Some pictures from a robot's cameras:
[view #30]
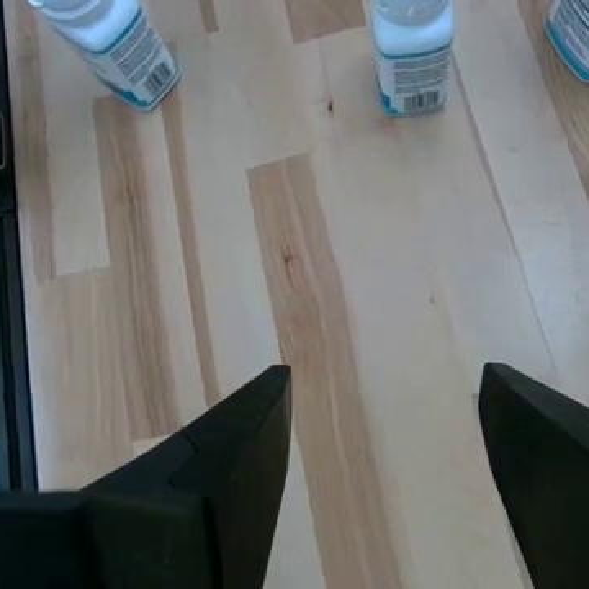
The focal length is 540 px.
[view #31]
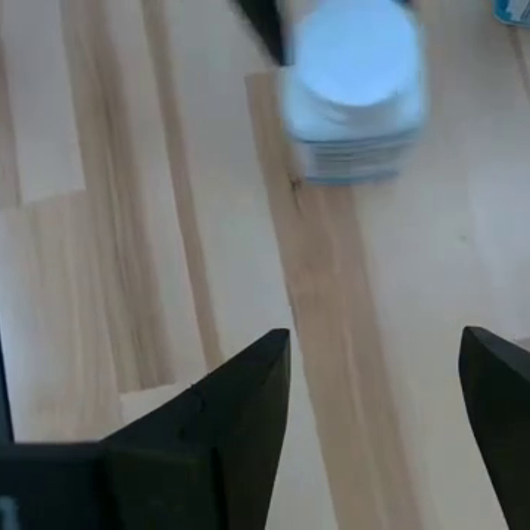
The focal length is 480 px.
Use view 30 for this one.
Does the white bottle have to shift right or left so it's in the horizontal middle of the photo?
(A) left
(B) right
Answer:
(A) left
